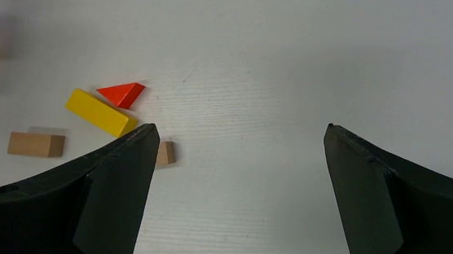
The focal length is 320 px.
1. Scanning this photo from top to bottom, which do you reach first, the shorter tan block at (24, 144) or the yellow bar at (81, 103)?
the yellow bar
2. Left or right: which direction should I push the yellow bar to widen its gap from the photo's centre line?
left
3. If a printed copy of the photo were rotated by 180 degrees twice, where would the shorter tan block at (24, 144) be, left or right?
left
